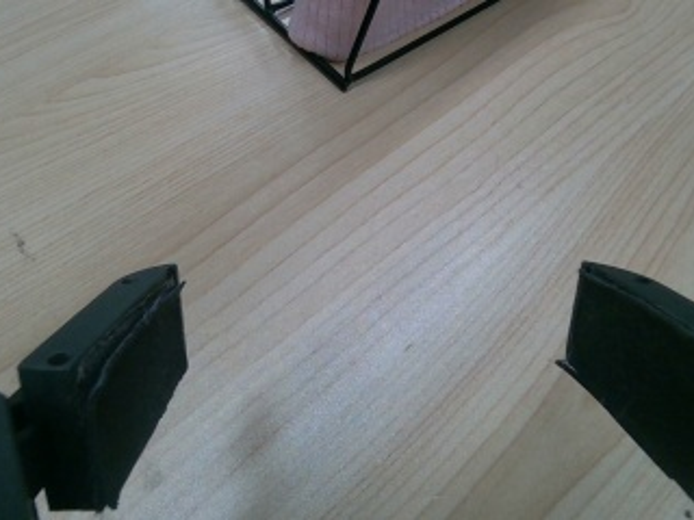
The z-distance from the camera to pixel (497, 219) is 17.5 cm.
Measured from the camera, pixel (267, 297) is 15.9 cm away.
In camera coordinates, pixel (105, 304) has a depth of 7.7 cm.
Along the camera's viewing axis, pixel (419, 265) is 16.6 cm out.
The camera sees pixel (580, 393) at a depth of 14.6 cm.
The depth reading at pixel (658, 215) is 17.7 cm.
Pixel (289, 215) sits 17.5 cm from the camera.
